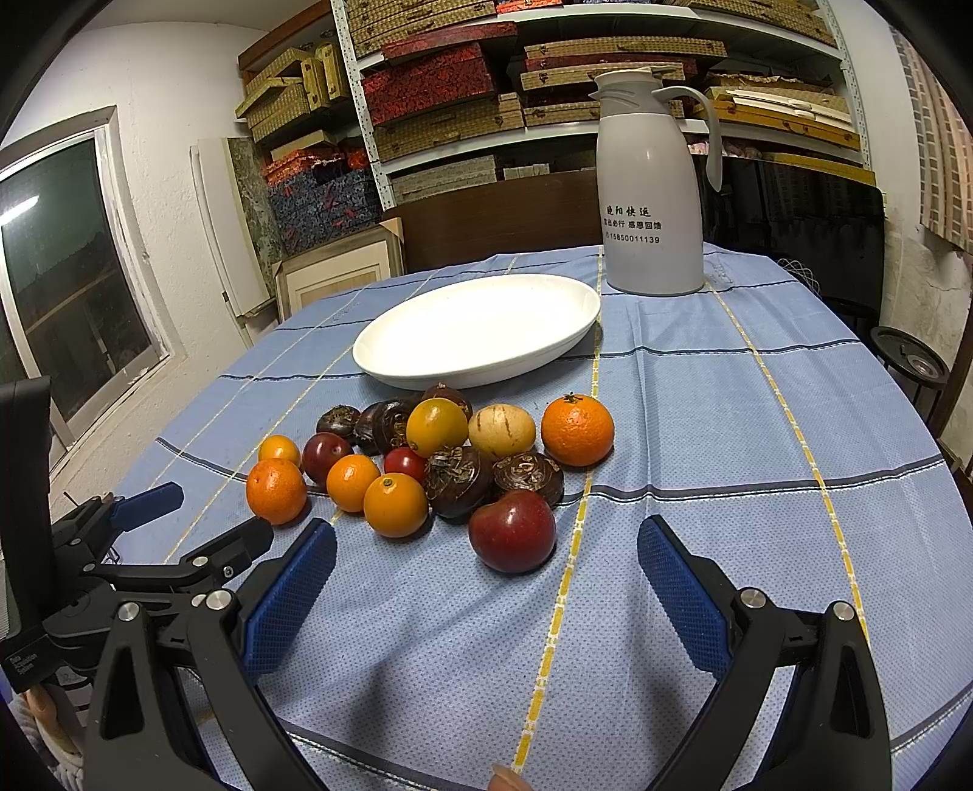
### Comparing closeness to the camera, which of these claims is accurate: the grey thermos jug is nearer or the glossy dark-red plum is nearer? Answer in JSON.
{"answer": "the glossy dark-red plum is nearer"}

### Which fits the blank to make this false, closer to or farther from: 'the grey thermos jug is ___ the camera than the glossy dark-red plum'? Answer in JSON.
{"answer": "closer to"}

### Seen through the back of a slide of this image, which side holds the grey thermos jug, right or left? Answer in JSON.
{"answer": "left"}

